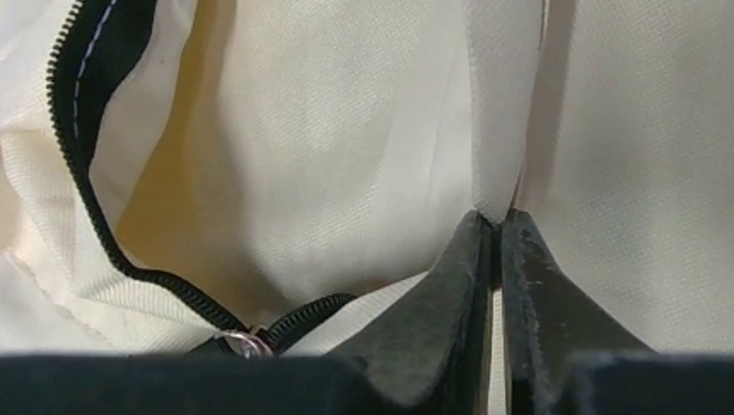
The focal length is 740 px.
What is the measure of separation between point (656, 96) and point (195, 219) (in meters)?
0.135

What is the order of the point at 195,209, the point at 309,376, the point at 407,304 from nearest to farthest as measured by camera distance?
the point at 309,376
the point at 407,304
the point at 195,209

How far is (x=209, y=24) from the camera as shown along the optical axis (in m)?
0.214

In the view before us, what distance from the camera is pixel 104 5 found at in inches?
7.74

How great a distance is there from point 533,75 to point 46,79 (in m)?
0.131

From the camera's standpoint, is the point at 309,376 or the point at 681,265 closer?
the point at 309,376

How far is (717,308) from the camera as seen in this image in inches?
6.00

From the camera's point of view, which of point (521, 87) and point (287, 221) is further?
point (287, 221)

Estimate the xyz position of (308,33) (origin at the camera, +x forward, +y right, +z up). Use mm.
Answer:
(200, -15, 47)

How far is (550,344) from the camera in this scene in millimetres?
81

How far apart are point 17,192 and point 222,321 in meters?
0.075

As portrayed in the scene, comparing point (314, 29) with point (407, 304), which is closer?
point (407, 304)

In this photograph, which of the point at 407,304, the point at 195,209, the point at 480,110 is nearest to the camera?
the point at 407,304

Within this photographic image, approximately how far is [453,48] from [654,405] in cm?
15.0

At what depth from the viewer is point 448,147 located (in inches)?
6.89

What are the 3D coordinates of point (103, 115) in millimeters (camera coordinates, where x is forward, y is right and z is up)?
(207, -68, 25)

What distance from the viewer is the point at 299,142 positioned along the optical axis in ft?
0.673

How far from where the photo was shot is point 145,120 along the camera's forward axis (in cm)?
21.5

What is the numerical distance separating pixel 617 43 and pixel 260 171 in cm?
10.5

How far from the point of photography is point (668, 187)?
154 mm

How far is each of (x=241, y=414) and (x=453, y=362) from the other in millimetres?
46

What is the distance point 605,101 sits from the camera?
0.523ft

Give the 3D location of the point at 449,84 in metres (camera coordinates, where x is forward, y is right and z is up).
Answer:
(0.175, 0.020, 0.029)
